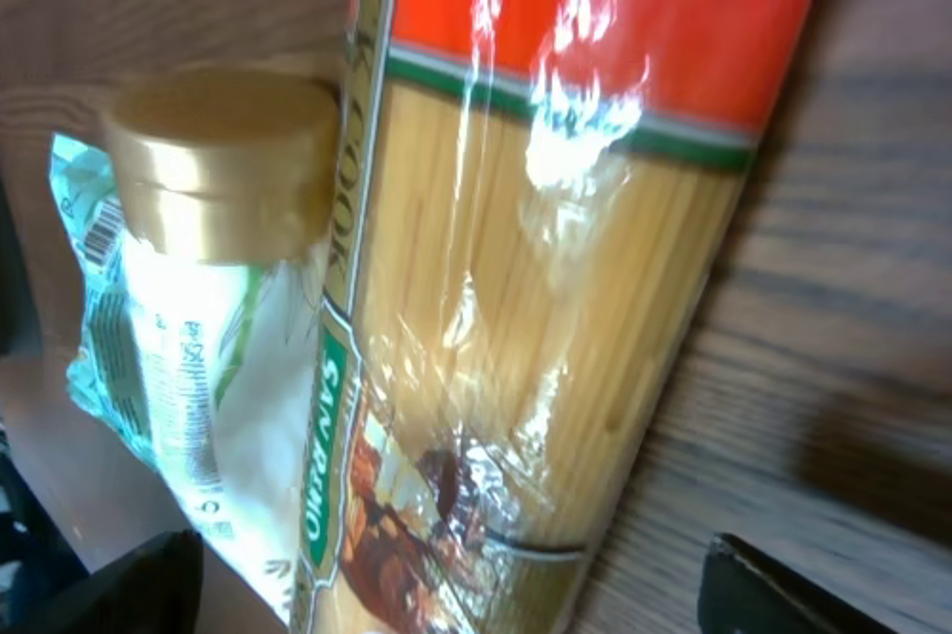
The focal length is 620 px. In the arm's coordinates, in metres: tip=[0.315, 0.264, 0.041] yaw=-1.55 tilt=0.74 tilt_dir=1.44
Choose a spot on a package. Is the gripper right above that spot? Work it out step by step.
Package: at (556, 120)
Spot straight below the gripper: (553, 489)
Gap right in the picture ≈ 0.000 m
Gap up in the picture ≈ 0.065 m
Picture right, in the arm's axes = (cos(yaw), sin(yaw)) = (cos(-1.55), sin(-1.55)) = (0.021, -1.000)
Picture up, in the arm's axes = (-sin(yaw), cos(yaw)) = (1.000, 0.021)
Move = gap right × picture right + gap up × picture up = 0.000 × (0.021, -1.000) + 0.065 × (1.000, 0.021) = (0.065, 0.001) m
Goal = tip + move = (0.315, 0.264) + (0.065, 0.001) = (0.380, 0.265) m
Distance to move = √(0.065² + 0.001²) = 0.065 m
Lined up (within 0.02 m)? 0.065 ≥ 0.02, so no
